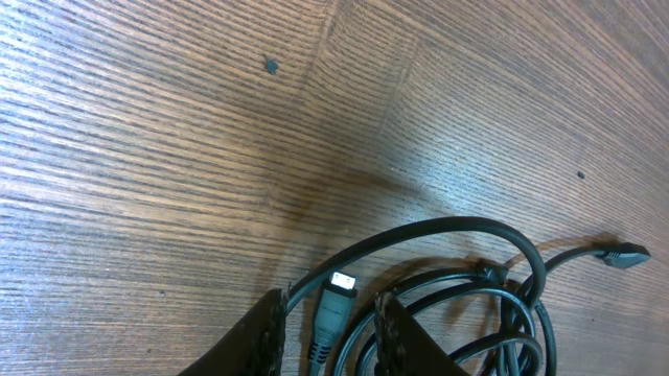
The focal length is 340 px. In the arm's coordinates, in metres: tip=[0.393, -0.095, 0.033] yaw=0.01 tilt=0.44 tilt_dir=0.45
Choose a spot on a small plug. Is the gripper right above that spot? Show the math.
Small plug: pixel (625, 255)
Spot straight below the gripper: (288, 244)
Offset right in the picture ~ 0.243 m
Offset up in the picture ~ -0.048 m
Picture right, in the arm's axes = (cos(yaw), sin(yaw)) = (cos(0.01), sin(0.01)) = (1.000, 0.010)
Picture up, in the arm's axes = (-sin(yaw), cos(yaw)) = (-0.010, 1.000)
Move = offset right * picture right + offset up * picture up = 0.243 * (1.000, 0.010) + (-0.048) * (-0.010, 1.000) = (0.243, -0.046) m
Goal = tip + move = (0.393, -0.095) + (0.243, -0.046) = (0.636, -0.141) m
Distance to move = sqrt(0.243**2 + (-0.046)**2) = 0.247 m
Lined up (within 0.02 m)? 0.247 >= 0.02, so no
